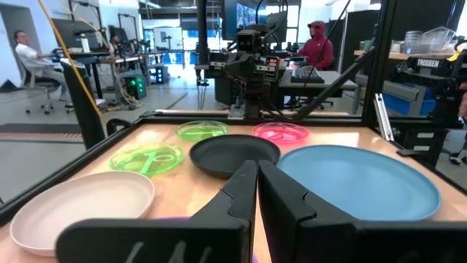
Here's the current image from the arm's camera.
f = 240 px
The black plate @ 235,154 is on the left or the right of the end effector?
Left.
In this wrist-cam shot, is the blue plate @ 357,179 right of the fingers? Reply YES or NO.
YES.
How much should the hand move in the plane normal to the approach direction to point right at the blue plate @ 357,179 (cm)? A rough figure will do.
Right 22cm, down 18cm.
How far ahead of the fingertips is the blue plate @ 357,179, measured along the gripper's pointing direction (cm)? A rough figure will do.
Approximately 29cm.
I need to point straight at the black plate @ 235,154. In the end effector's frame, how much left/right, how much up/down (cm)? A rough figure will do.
Left 1cm, down 18cm.
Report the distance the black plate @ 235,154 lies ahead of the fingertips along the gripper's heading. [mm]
Approximately 406mm.
